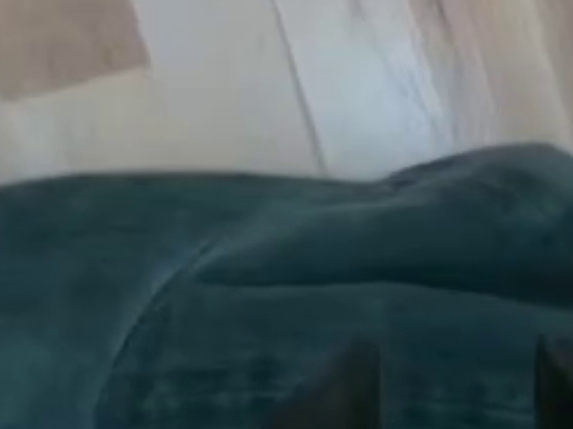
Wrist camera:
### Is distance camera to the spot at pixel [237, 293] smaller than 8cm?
No

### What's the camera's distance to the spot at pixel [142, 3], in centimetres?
24.8cm

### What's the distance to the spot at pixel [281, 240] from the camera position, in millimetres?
170mm

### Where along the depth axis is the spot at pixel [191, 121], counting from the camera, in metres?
0.248m

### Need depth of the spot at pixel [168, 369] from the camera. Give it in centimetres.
16.3cm

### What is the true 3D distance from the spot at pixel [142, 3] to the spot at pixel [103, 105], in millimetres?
35mm

